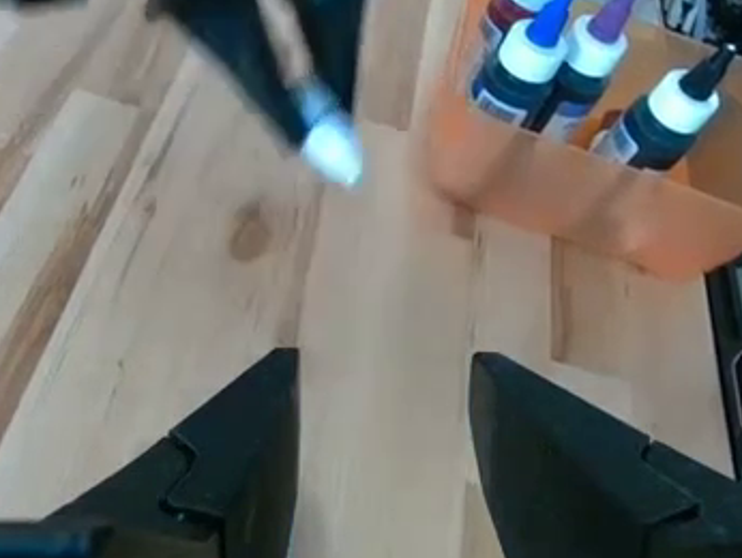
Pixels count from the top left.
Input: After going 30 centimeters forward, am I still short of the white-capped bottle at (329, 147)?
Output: No.
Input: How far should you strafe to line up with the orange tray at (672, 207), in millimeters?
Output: 154 millimeters right.
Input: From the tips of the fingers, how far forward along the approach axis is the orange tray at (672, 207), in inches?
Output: 9.1 inches.
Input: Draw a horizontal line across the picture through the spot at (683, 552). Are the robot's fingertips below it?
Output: No.
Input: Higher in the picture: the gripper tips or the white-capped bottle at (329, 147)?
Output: The white-capped bottle at (329, 147).
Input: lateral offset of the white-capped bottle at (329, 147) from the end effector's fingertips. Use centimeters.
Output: 1.2 centimeters left.
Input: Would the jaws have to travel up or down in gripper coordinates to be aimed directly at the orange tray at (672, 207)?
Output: Down.
